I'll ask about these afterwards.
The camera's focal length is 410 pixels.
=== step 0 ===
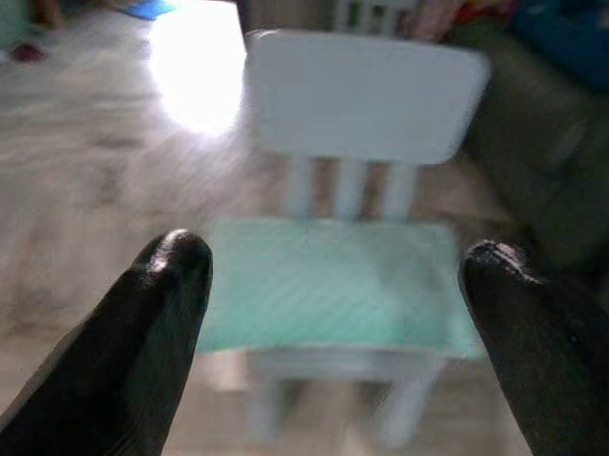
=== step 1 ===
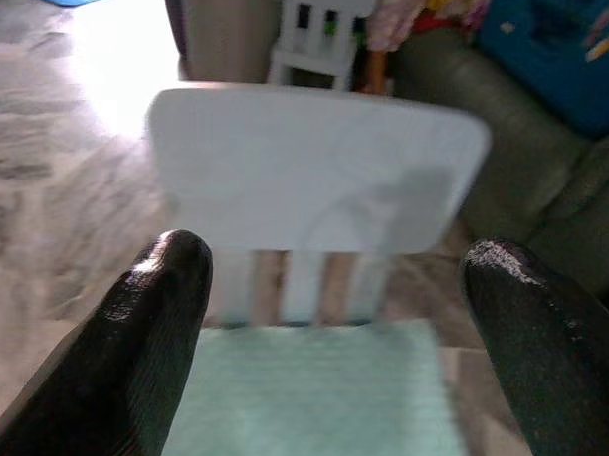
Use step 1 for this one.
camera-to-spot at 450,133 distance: 0.434 metres
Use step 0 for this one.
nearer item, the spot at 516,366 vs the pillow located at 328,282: the spot at 516,366
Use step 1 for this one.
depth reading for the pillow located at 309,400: 0.454 metres
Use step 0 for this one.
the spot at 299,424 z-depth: 0.824 metres
